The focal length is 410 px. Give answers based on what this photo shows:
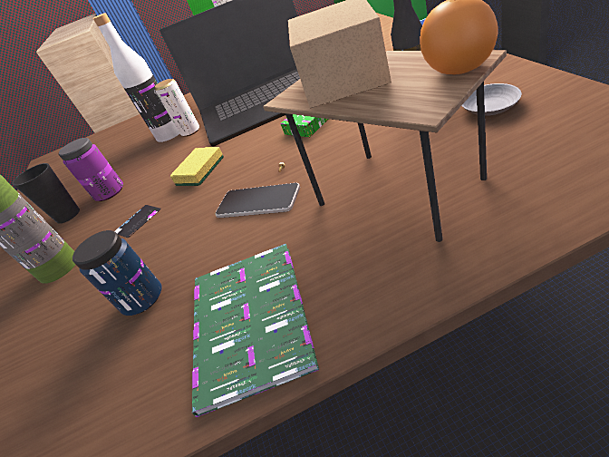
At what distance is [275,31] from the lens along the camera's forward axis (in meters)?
1.125

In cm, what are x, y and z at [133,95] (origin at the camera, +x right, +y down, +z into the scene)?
(-41.1, -32.0, 101.9)

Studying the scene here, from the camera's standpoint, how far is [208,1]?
75.52 inches

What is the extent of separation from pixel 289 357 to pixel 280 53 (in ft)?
3.033

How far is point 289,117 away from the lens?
0.579 metres

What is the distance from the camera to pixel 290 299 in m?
0.535

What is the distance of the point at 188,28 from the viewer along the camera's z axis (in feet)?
3.558

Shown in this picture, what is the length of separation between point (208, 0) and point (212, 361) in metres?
1.885

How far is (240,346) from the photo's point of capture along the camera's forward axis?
0.504 m

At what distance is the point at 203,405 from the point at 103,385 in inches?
6.63

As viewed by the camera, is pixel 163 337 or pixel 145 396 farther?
pixel 163 337

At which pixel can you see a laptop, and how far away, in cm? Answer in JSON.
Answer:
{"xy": [235, 63], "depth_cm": 113.2}

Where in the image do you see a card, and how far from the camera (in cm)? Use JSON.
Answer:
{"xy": [137, 220], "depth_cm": 83.1}

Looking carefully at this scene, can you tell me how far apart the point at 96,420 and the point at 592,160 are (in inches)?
28.84

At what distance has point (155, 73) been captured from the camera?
2.006 meters

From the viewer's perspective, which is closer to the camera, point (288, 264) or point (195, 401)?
point (195, 401)

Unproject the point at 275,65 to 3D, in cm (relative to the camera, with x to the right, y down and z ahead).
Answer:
(-8.1, -45.2, 115.3)

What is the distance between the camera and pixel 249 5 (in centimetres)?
109.4

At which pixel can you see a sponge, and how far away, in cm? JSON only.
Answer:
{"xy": [197, 166], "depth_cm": 86.7}

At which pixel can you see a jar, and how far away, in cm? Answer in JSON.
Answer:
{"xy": [91, 169], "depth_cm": 89.2}
